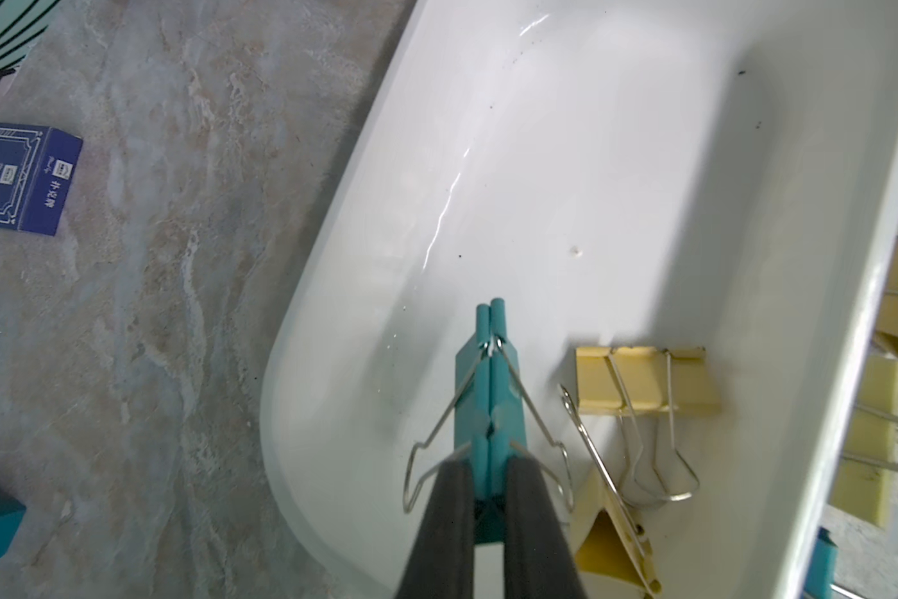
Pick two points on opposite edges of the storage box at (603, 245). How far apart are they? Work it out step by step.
Physical size ≈ 16.8 cm
Opposite edges: (342, 176), (875, 317)
Size in pixels = √((875 - 342)² + (317 - 176)²) = 551 px
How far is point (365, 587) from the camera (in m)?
0.132
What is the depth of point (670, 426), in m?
0.174
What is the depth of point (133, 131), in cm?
26.9
